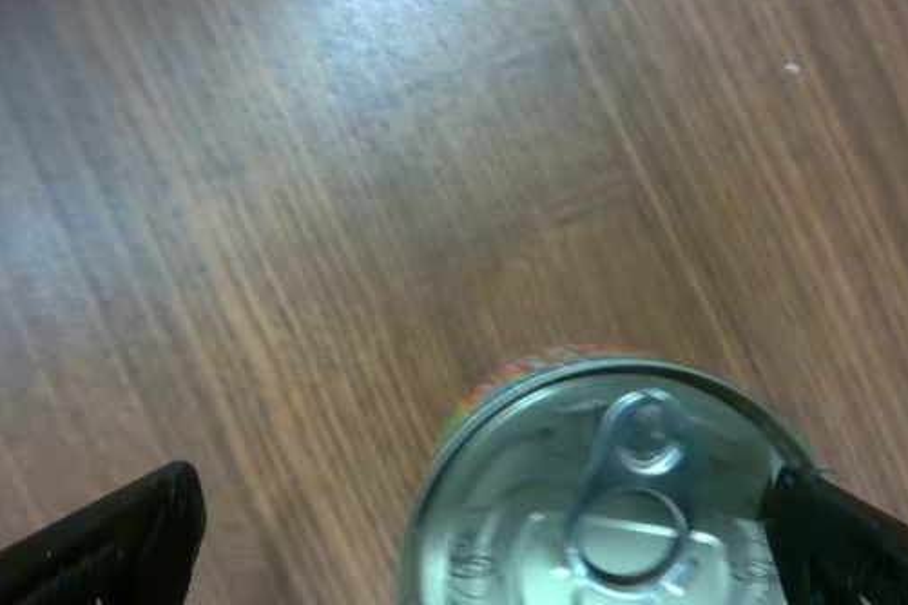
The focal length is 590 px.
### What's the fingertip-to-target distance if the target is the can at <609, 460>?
About 22 mm

